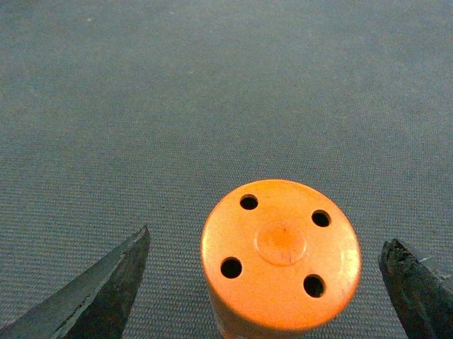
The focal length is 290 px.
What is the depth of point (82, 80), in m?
0.268
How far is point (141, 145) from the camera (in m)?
0.212
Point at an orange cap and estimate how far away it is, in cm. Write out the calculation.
Location: (281, 255)
Edge pixels: (202, 263), (359, 254)
Apparent size = sqrt((359 - 202)^2 + (263 - 254)^2) = 157 px
True size: about 4.2 cm
Distance from the camera = focal length * true size / apparent size = 290 * 4.2 / 157 = 7.8 cm
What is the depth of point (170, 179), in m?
0.191
